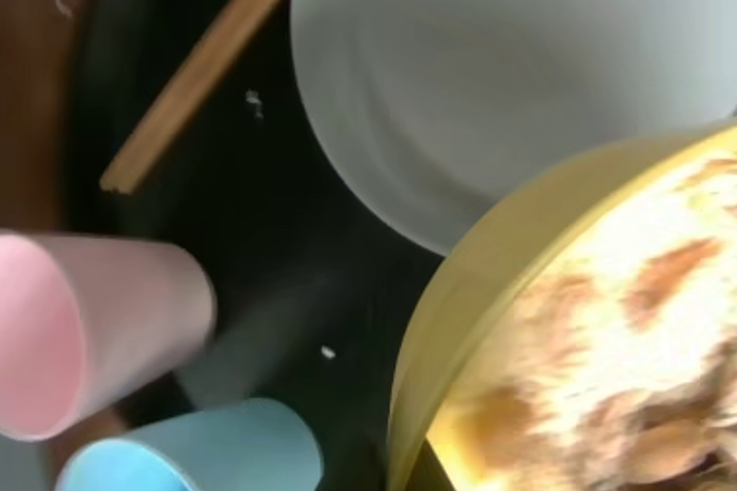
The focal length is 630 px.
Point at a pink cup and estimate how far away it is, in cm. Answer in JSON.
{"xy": [47, 323], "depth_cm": 26.5}
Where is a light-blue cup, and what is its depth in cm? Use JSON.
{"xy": [245, 464], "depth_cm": 22.8}
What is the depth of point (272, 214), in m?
0.283
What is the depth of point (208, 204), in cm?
29.8
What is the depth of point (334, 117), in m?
0.247
